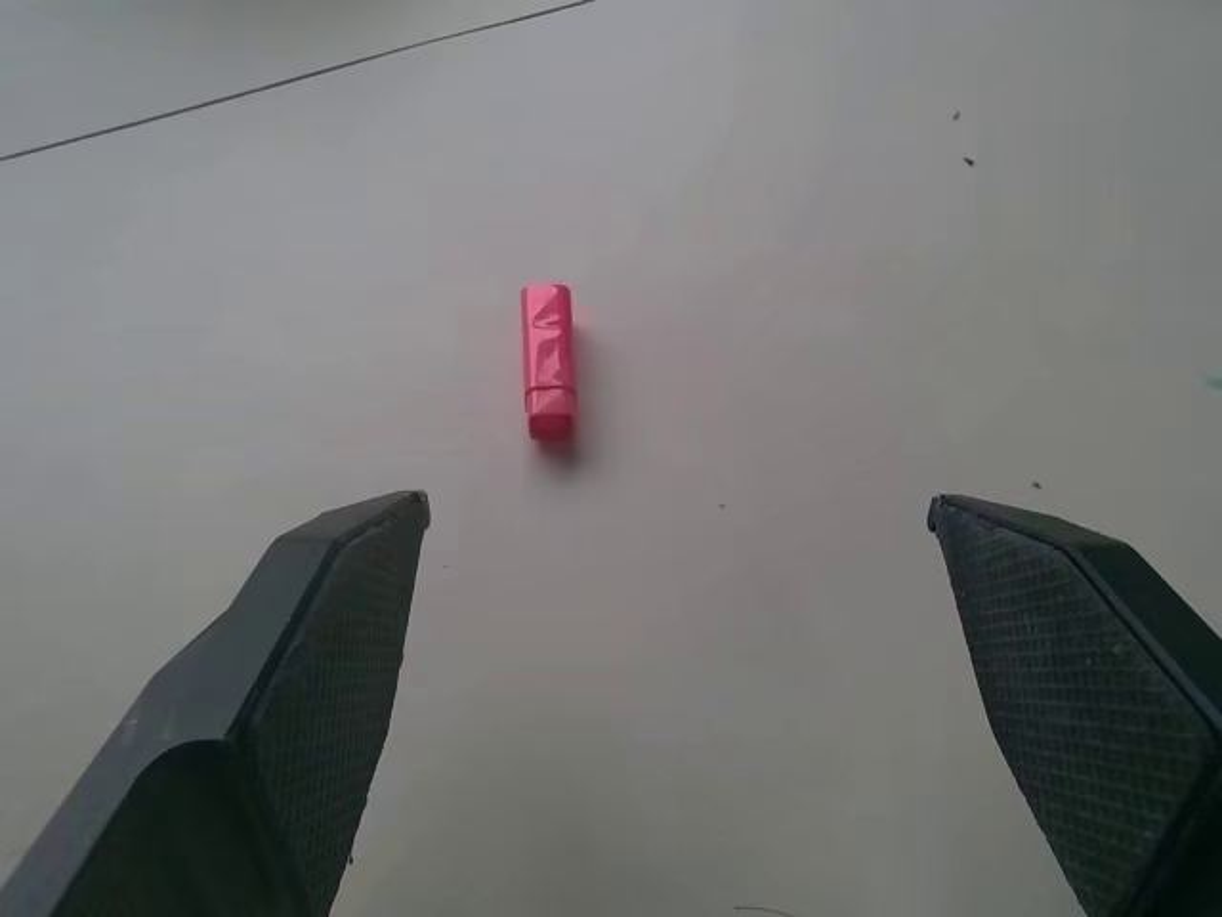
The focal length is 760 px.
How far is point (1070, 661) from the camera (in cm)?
7.2
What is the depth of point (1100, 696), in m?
0.07
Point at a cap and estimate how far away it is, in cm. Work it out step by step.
Pixel: (550, 358)
Opposite edges: (547, 283), (552, 443)
Apparent size = √((552 − 547)² + (443 − 283)²) = 160 px
True size ≈ 3.3 cm
Depth = focal length × true size / apparent size = 760 × 3.3 / 160 = 15.7 cm
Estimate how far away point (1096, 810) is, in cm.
6.7
